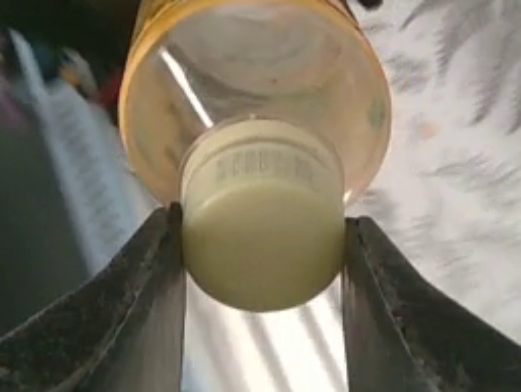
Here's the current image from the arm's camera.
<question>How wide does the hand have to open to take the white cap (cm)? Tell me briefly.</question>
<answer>Somewhere near 2.8 centimeters.</answer>
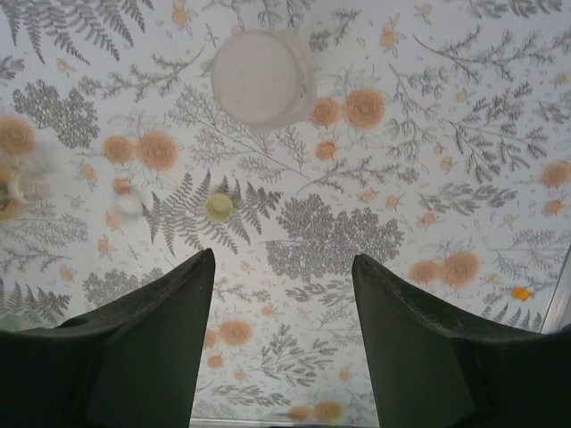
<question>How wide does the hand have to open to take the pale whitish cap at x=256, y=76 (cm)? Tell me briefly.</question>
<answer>Somewhere near 3.8 centimeters.</answer>
